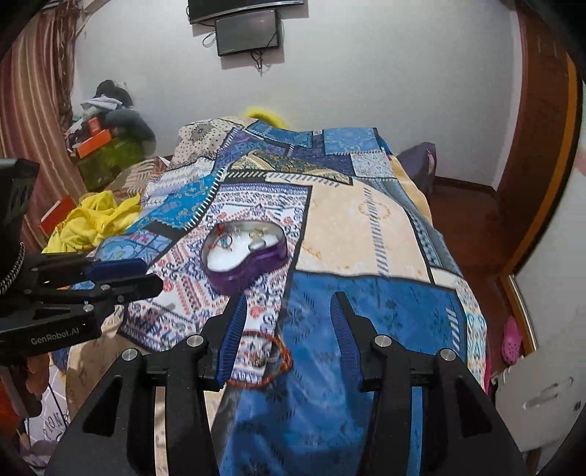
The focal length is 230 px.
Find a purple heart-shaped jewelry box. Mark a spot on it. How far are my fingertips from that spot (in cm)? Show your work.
Where the fingertips would meet: pixel (287, 304), depth ~ 12.9 cm
Purple heart-shaped jewelry box: pixel (249, 269), depth ~ 23.3 cm
Forward = object depth - fingertip depth = 23.3 - 12.9 = 10.4 cm
Right of the fingertips ~ -3.9 cm
Down from the fingertips ~ -0.8 cm
Straight-line distance = sqrt(forward**2 + right**2 + down**2) = sqrt(10.4**2 + (-3.9)**2 + (-0.8)**2) = 11.1 cm
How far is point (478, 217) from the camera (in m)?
1.264
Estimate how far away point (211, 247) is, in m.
0.262
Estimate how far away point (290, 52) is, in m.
1.042
